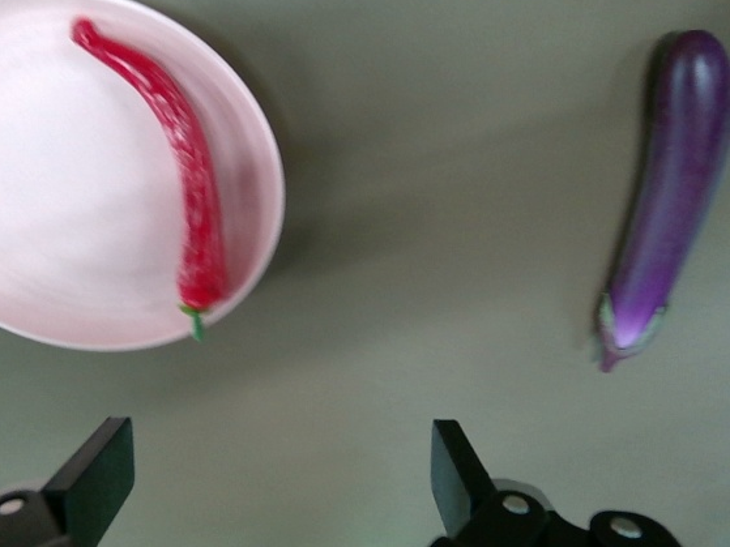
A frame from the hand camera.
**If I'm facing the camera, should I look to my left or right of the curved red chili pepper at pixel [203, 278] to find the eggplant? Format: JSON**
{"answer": "left"}

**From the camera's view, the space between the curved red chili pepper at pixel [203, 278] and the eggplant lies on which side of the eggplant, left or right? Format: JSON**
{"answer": "left"}

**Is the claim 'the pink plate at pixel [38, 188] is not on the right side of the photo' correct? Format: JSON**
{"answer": "yes"}

